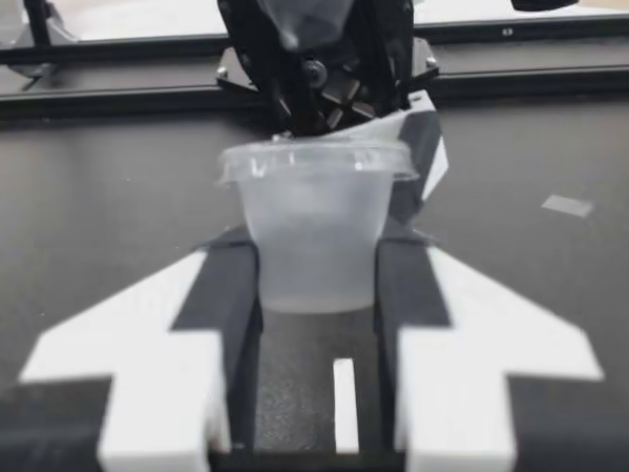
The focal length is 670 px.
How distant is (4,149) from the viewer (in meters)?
0.572

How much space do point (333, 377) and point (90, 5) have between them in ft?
2.249

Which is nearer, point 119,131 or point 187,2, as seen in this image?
point 119,131

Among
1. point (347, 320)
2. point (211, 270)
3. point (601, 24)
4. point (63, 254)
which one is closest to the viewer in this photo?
point (211, 270)

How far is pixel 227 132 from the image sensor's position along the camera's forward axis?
580mm

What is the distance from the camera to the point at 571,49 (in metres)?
0.698

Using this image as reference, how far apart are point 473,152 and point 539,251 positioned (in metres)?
0.147

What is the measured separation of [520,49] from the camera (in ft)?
2.317

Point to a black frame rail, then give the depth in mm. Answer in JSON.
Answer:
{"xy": [565, 80], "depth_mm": 600}

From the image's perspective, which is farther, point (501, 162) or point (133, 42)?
point (133, 42)

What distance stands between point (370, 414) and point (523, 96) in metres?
0.426

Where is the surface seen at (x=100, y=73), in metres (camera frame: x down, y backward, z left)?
(-0.182, -0.748, 0.240)

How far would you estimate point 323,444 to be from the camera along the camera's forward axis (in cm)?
26.9

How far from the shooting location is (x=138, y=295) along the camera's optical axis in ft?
0.269

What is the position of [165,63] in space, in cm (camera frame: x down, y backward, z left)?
(-19.8, -77.0, 17.2)

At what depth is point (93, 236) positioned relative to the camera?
1.409 feet

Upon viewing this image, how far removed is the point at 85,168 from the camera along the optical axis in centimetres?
52.6

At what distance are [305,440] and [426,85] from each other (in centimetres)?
40.4
